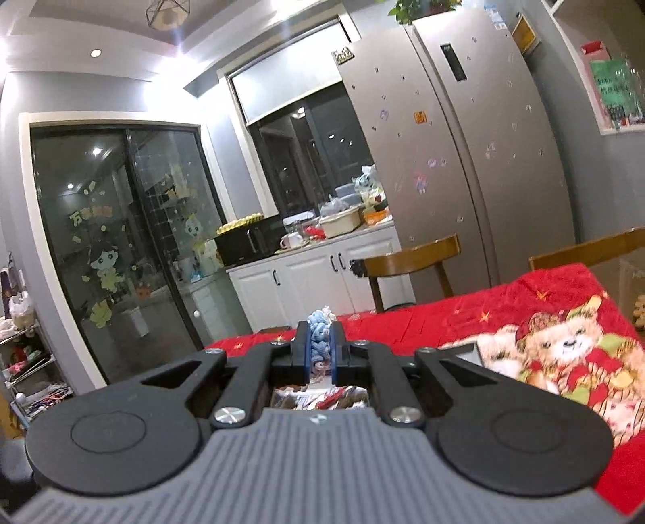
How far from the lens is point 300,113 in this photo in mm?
2241

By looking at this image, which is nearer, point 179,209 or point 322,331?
point 322,331

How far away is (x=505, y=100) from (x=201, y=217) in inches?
90.11

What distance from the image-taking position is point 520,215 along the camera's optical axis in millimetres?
1170

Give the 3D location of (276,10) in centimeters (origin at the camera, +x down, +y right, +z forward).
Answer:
(-183.4, -31.4, 167.0)

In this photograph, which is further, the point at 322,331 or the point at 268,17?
the point at 268,17

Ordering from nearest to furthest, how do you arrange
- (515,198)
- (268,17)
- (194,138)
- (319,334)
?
(319,334), (515,198), (268,17), (194,138)

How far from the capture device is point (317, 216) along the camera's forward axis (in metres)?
2.323

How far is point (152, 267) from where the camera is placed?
181.6 centimetres

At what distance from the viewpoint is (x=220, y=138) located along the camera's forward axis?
8.025 ft

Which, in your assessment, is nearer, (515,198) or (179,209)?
(515,198)

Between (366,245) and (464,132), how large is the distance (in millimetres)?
923

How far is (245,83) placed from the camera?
2.264 metres

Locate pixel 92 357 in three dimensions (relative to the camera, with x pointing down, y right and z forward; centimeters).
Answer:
(55.9, -124.3, 123.3)

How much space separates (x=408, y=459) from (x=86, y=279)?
186.4cm

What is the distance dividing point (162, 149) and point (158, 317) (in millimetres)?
1307

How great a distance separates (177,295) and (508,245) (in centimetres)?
206.1

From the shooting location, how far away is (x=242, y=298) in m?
2.319

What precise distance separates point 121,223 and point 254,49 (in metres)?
1.753

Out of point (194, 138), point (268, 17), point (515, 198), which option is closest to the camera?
point (515, 198)

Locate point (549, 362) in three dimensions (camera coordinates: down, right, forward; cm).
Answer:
(13.7, 29.7, 28.4)

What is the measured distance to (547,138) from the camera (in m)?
1.024

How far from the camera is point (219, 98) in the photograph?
2344mm
